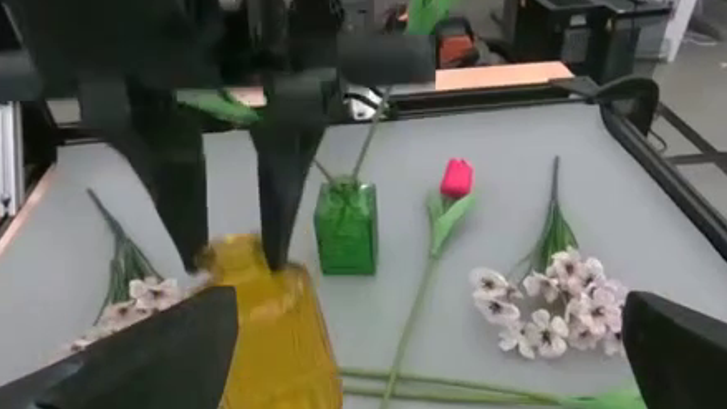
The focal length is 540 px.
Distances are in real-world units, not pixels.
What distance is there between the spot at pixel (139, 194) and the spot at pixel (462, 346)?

Roughly 16.0 inches.

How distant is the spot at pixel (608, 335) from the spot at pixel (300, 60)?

Roughly 13.2 inches.

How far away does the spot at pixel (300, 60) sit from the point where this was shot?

Roughly 8.2 inches.

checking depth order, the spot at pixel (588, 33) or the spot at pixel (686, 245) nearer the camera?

The spot at pixel (686, 245).

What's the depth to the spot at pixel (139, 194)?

Roughly 24.4 inches.

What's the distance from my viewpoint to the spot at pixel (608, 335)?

Roughly 16.1 inches.

